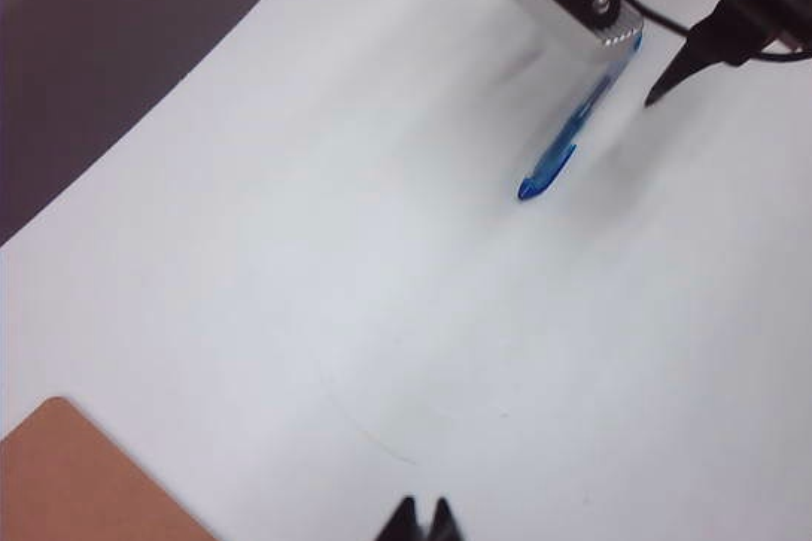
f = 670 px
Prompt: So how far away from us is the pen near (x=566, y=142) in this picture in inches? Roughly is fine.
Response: 16

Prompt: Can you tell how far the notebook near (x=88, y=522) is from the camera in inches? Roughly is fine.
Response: 12

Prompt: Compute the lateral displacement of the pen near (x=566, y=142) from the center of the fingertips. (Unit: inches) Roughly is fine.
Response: right 2

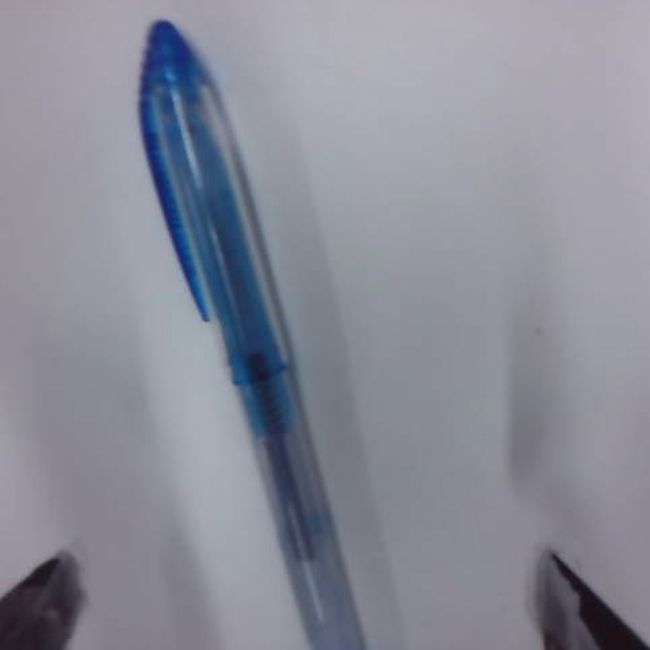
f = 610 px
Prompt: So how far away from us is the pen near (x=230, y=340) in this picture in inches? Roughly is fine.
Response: 5

